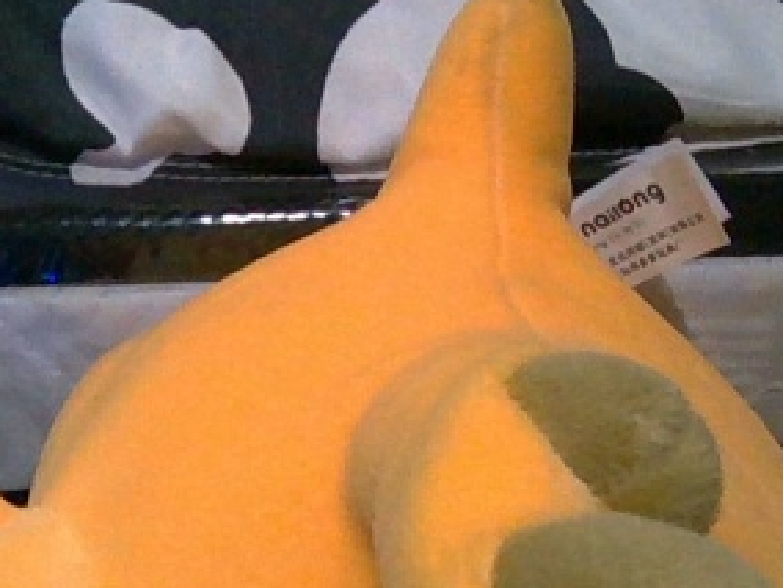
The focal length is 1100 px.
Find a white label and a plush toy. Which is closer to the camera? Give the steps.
White label: at (657, 216), depth ≈ 22.3 cm
Plush toy: at (417, 445), depth ≈ 8.0 cm
Comparison: 8.0 < 22.3
Closer: plush toy
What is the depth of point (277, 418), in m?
0.130
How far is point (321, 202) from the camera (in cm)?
24.3
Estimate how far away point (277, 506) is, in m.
0.119
